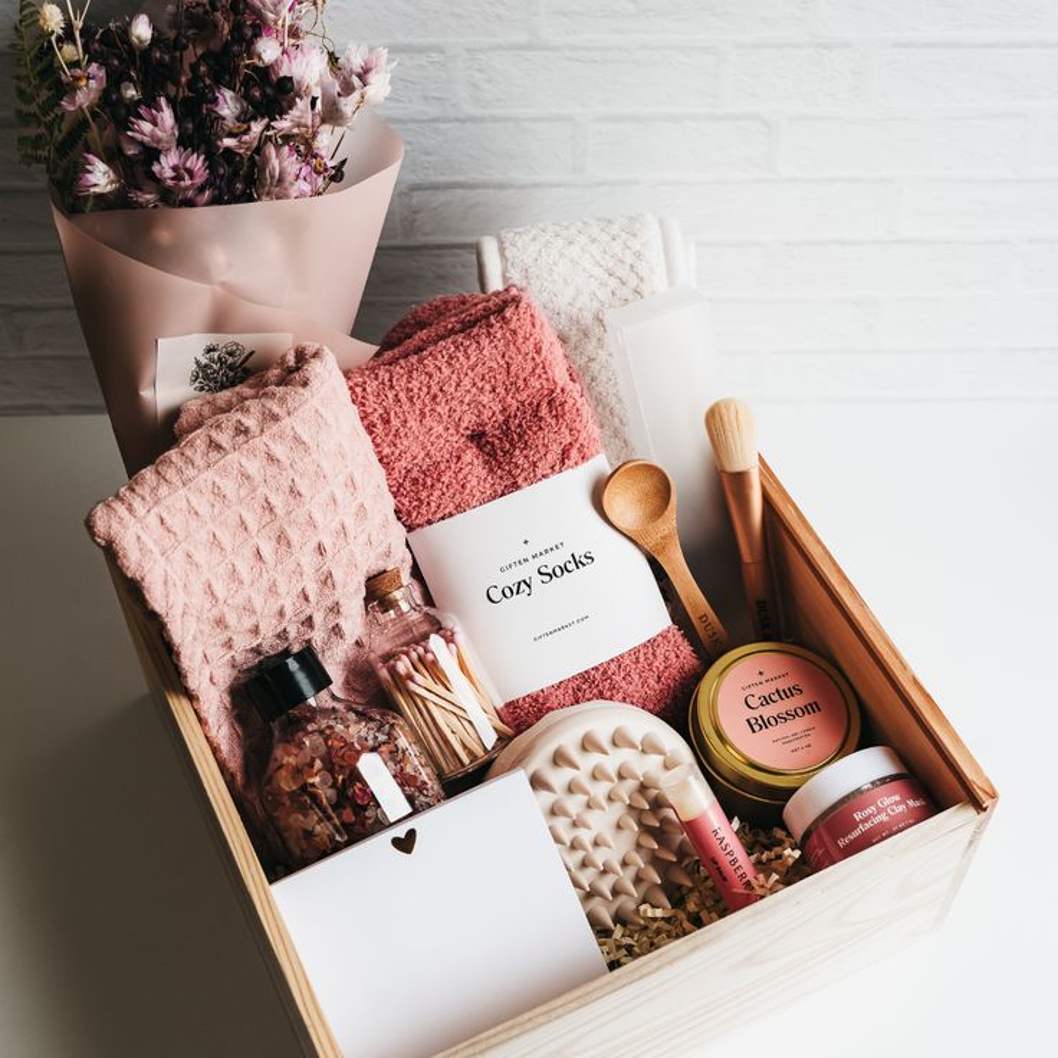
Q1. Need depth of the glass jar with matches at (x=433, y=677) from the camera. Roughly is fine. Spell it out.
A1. Seventy-six centimetres.

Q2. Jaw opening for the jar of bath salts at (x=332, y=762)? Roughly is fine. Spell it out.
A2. Six centimetres.

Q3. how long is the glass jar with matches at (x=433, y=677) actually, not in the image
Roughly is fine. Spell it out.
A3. Nine centimetres.

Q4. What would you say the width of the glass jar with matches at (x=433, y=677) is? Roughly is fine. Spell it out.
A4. Four centimetres.

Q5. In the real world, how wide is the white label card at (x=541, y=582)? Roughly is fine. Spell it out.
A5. Eleven centimetres.

